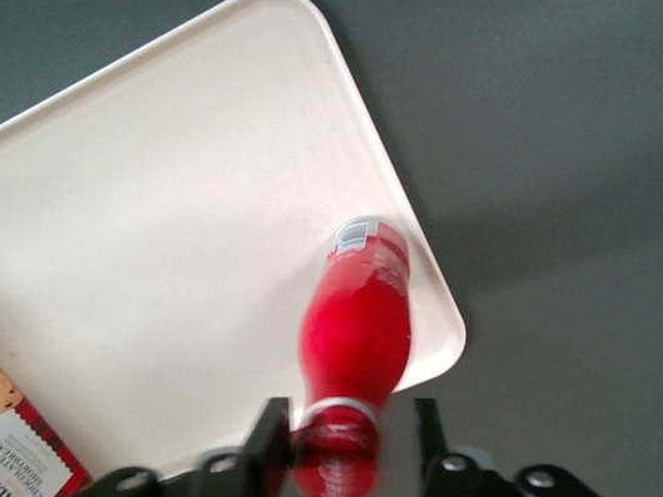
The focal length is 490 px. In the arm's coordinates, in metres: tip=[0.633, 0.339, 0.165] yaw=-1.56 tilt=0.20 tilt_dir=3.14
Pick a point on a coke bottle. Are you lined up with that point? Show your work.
Coke bottle: at (354, 331)
Where the gripper would land: (345, 423)
Offset right in the picture ≈ 0.001 m
Offset up in the picture ≈ 0.014 m
Picture right, in the arm's axes = (cos(yaw), sin(yaw)) = (cos(-1.56), sin(-1.56)) = (0.011, -1.000)
Picture up, in the arm's axes = (-sin(yaw), cos(yaw)) = (1.000, 0.011)
Move = offset right × picture right + offset up × picture up = 0.001 × (0.011, -1.000) + 0.014 × (1.000, 0.011) = (0.014, -0.001) m
Target = tip + move = (0.633, 0.339) + (0.014, -0.001) = (0.647, 0.338) m
Distance to move = √(0.014² + (-0.001)²) = 0.014 m
Lined up (within 0.02 m)? 0.014 < 0.02, so yes
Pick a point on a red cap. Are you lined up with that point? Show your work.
Red cap: at (335, 467)
Where the gripper would land: (345, 423)
Offset right in the picture ≈ -0.002 m
Offset up in the picture ≈ -0.004 m
Picture right, in the arm's axes = (cos(yaw), sin(yaw)) = (cos(-1.56), sin(-1.56)) = (0.011, -1.000)
Picture up, in the arm's axes = (-sin(yaw), cos(yaw)) = (1.000, 0.011)
Move = offset right × picture right + offset up × picture up = -0.002 × (0.011, -1.000) + (-0.004) × (1.000, 0.011) = (-0.004, 0.002) m
Target = tip + move = (0.633, 0.339) + (-0.004, 0.002) = (0.629, 0.341) m
Distance to move = √((-0.004)² + 0.002²) = 0.004 m
Lined up (within 0.02 m)? 0.004 < 0.02, so yes
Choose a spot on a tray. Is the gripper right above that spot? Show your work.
Tray: at (156, 212)
Where the gripper would land: (345, 423)
Offset right in the picture ≈ -0.131 m
Offset up in the picture ≈ 0.031 m
Picture right, in the arm's axes = (cos(yaw), sin(yaw)) = (cos(-1.56), sin(-1.56)) = (0.011, -1.000)
Picture up, in the arm's axes = (-sin(yaw), cos(yaw)) = (1.000, 0.011)
Move = offset right × picture right + offset up × picture up = -0.131 × (0.011, -1.000) + 0.031 × (1.000, 0.011) = (0.030, 0.131) m
Target = tip + move = (0.633, 0.339) + (0.030, 0.131) = (0.663, 0.470) m
Distance to move = √(0.030² + 0.131²) = 0.134 m
Lined up (within 0.02 m)? 0.134 ≥ 0.02, so no
